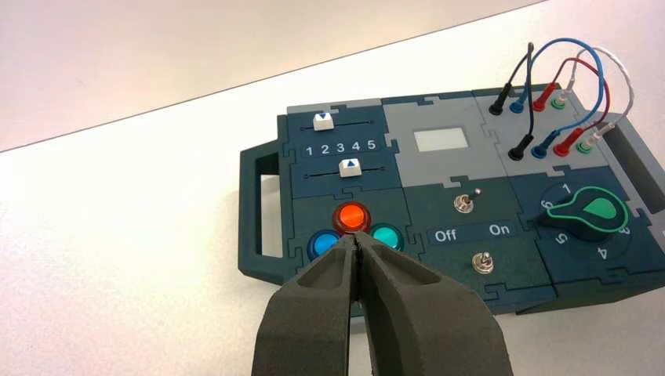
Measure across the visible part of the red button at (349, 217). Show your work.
Physical size ≈ 3.1 cm
Edges: (333, 219), (369, 215)
Size in pixels = √((369 - 333)² + (219 - 215)²) = 36 px
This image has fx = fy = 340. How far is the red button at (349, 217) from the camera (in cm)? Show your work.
Distance = focal length · physical size / size in pixels = 340 · 3.1 / 36 = 29.3 cm
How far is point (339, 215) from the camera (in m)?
0.28
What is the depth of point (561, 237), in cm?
28.1
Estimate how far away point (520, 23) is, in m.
0.54
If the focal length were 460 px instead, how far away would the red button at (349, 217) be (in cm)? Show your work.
Distance = focal length · physical size / size in pixels = 460 · 3.1 / 36 = 39.6 cm
